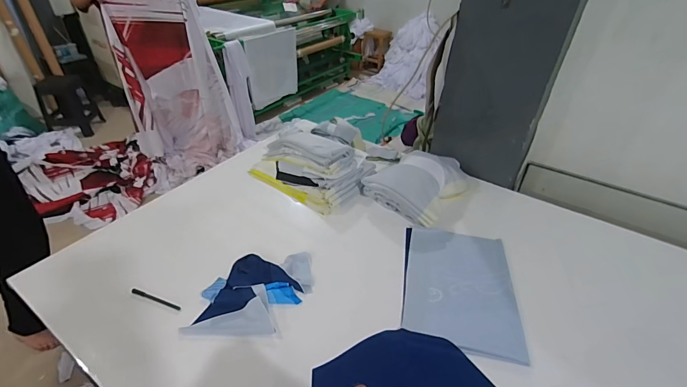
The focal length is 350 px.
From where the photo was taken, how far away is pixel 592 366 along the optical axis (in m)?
1.201

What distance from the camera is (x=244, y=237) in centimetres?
108.7

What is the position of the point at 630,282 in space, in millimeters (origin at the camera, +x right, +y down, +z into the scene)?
(980, 305, 1206)

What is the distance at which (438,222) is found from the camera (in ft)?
3.801

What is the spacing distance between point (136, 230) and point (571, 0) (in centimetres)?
141.5

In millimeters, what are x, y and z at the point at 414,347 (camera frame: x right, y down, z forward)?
(161, 352, 800)

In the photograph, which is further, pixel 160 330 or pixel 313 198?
pixel 313 198

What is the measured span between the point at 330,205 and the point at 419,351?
52.4 cm

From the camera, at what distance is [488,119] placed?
1.243 meters

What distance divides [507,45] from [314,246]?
866 millimetres

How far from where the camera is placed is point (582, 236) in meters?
1.229

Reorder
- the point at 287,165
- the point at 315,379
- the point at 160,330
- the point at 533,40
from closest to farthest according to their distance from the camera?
the point at 315,379 → the point at 160,330 → the point at 533,40 → the point at 287,165

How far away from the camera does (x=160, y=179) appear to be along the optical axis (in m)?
2.654

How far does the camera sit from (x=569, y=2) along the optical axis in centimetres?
97.6

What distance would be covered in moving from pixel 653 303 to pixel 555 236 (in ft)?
1.155

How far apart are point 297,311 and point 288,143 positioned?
2.199ft

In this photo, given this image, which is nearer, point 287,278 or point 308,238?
point 287,278

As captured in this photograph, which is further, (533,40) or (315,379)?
(533,40)

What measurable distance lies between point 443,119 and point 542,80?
0.353 m

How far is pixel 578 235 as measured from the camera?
1.231m

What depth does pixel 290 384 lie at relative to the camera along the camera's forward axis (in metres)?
0.724

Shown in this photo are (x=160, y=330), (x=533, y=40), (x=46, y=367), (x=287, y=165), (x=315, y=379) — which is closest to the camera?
(x=315, y=379)

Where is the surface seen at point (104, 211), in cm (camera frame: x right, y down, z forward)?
(-168.2, 12.6, 244.2)
